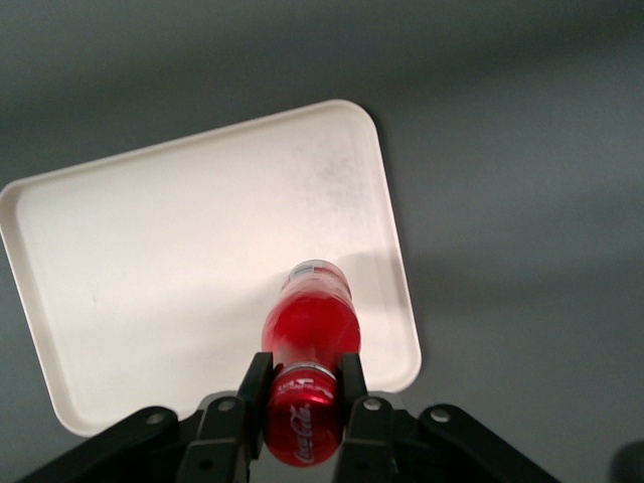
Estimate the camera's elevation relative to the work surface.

34.6 cm.

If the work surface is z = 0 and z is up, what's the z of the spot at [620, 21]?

0.0 cm.

